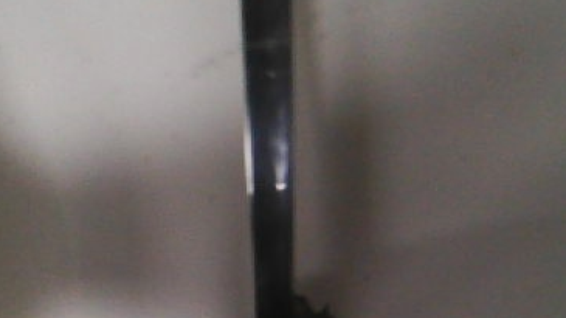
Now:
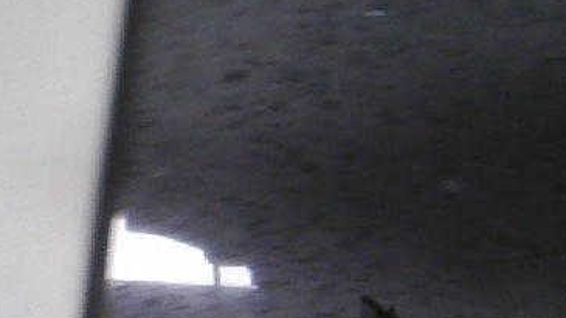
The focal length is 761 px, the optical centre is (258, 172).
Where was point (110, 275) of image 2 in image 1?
out of view
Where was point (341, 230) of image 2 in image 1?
out of view
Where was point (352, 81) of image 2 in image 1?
out of view
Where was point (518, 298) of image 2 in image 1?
out of view
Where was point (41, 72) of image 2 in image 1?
out of view
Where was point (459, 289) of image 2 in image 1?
out of view
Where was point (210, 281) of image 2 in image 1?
out of view
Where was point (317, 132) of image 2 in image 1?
out of view
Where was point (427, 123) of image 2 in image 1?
out of view
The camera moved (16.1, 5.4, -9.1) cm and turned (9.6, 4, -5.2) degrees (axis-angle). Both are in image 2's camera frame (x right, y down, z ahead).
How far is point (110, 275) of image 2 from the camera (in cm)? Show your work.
In image 1: out of view, so can't triangulate
Depth by eye ≈ 21.8 cm
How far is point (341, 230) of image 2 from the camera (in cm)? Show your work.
In image 1: out of view, so can't triangulate
Depth by eye ≈ 21.5 cm
